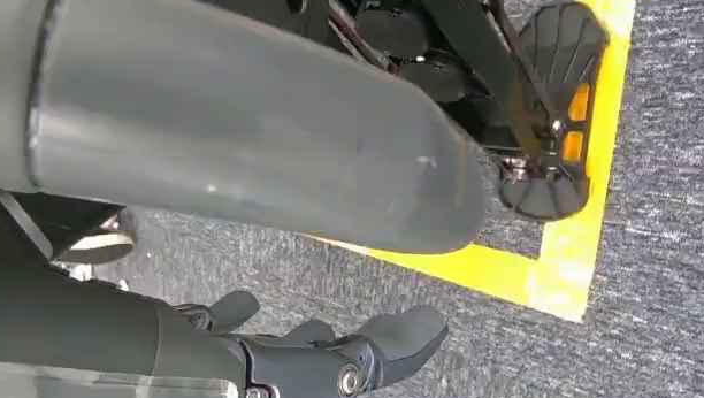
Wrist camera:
Input: Estimate the real-world distance between point (529, 93) and point (703, 328). Use centimeters. Reply in plain English.
Output: It's about 18.4 centimetres.
Input: What is the Euclidean distance between point (303, 266) and point (471, 6) (centimeters)? Reply in plain English.
Output: Roughly 38.6 centimetres.
Input: distance from camera to point (303, 266) (centimeters)? Reply in plain English.
Output: Roughly 58.5 centimetres.
Input: Distance from camera: which is greater, point (471, 6) or point (703, 328)? Reply in plain English.
Output: Point (703, 328) is further.
